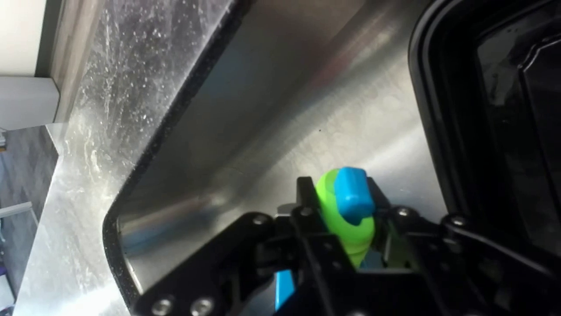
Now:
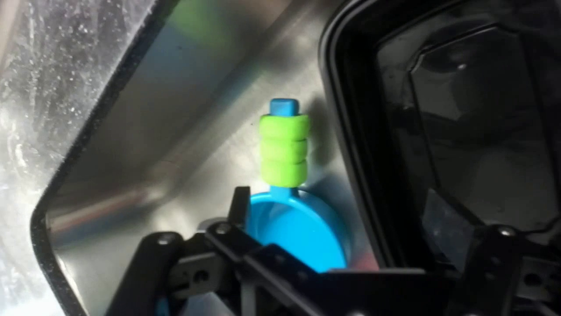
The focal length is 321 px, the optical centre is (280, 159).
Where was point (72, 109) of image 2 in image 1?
[144, 117]
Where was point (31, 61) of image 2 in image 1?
[106, 68]
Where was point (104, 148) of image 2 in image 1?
[173, 156]
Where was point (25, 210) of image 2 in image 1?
[98, 213]
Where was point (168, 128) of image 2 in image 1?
[234, 135]
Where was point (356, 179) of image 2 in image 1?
[452, 198]
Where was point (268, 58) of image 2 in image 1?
[342, 58]
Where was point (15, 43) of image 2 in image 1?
[92, 51]
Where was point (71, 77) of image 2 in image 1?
[143, 84]
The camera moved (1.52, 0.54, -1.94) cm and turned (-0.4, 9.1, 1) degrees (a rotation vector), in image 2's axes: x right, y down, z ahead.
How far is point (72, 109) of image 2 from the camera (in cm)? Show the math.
Same point in image 1: (144, 117)
Lens distortion: small
Without the rotation = (144, 117) rotated by (0.4, -9.1, -1) degrees = (78, 114)
Parallax in x = 78 - 72 = 6 px, too small to triangulate
Estimated depth: about 18.6 cm
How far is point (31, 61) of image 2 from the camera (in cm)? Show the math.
Same point in image 1: (106, 68)
Lens distortion: small
Without the rotation = (106, 68) rotated by (0.4, -9.1, -1) degrees = (31, 59)
Parallax in y = 59 - 61 = -2 px, too small to triangulate
Estimated depth: about 19.8 cm
